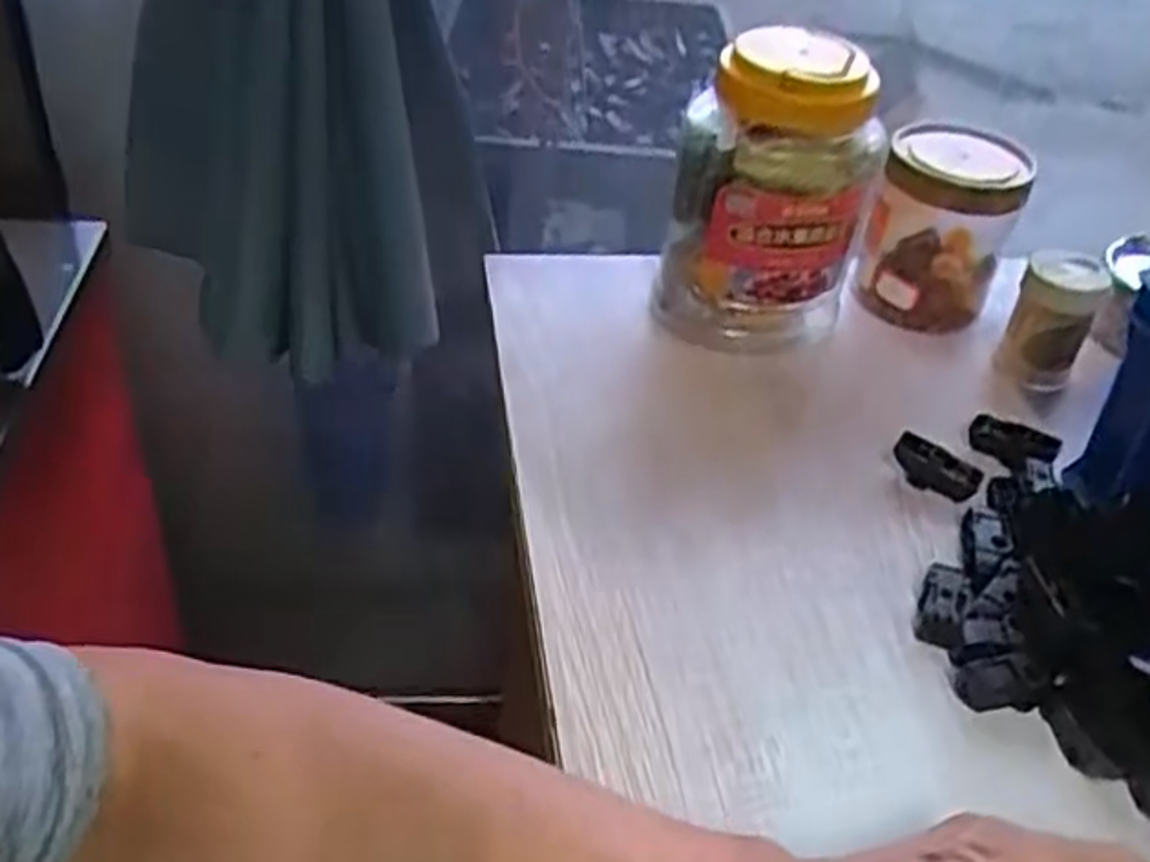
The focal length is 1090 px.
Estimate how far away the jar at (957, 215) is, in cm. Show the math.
Endpoints: (972, 127), (914, 330)
True span: about 13.2 cm
Apparent span = sqrt((972 - 914)^2 + (330 - 127)^2) = 211 px
Distance = focal length * true span / apparent span = 1090 * 13.2 / 211 = 68.2 cm
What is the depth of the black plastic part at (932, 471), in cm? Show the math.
Endpoints: (892, 449), (977, 491)
True span: about 4.9 cm
Apparent span = sqrt((977 - 892)^2 + (491 - 449)^2) = 95 px
Distance = focal length * true span / apparent span = 1090 * 4.9 / 95 = 56.2 cm
